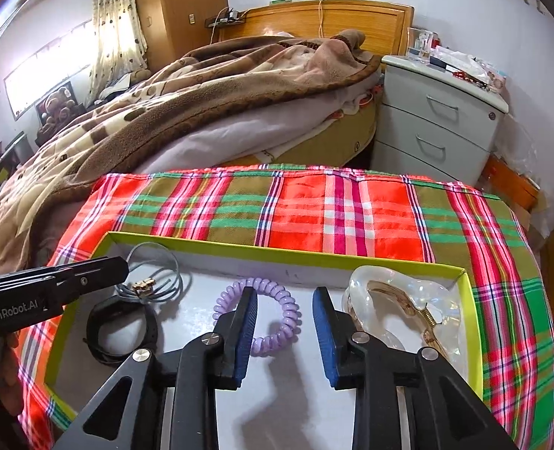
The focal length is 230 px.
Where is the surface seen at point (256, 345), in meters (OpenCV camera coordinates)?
(-0.012, 0.070, 0.123)

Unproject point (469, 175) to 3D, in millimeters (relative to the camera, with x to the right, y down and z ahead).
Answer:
(591, -163, 521)

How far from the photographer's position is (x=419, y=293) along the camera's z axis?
103 millimetres

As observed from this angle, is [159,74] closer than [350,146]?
No

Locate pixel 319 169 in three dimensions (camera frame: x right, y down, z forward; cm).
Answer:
(4.3, -5.7, 23.2)

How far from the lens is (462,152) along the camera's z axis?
50.5 cm

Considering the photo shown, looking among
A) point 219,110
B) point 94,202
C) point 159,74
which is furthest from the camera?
point 159,74

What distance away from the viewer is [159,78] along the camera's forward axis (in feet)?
2.828

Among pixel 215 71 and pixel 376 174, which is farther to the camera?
pixel 215 71

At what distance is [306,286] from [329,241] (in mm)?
41

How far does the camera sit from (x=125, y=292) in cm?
13.4

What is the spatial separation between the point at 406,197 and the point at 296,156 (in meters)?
0.389

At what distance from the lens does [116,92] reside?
146.0cm

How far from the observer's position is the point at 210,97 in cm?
42.4

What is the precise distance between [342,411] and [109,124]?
85.5 centimetres

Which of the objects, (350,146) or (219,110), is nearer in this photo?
(219,110)

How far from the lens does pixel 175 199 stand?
0.738 feet

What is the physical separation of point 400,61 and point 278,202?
0.650 metres

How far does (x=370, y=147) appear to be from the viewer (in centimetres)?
75.3

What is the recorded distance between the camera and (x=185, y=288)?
0.158m

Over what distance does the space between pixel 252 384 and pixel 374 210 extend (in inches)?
6.43

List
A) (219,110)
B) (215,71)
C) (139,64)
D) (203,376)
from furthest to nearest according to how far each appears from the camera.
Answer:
(139,64), (215,71), (219,110), (203,376)

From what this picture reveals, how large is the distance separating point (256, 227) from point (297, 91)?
15.29 inches
